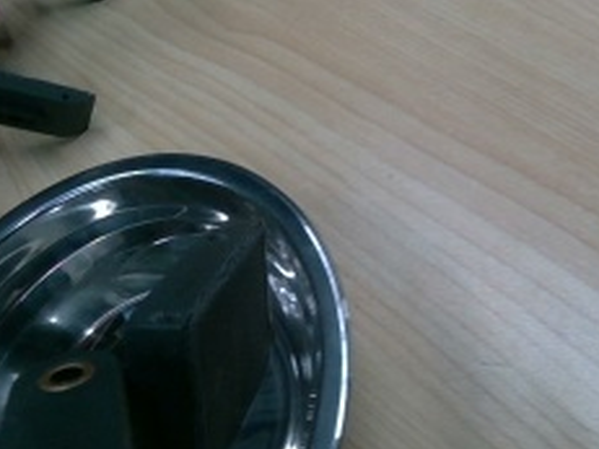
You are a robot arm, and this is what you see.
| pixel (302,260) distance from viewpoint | 0.142 meters |
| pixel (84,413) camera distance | 0.063 meters |
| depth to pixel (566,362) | 0.147 meters |
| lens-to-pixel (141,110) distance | 0.265 meters |
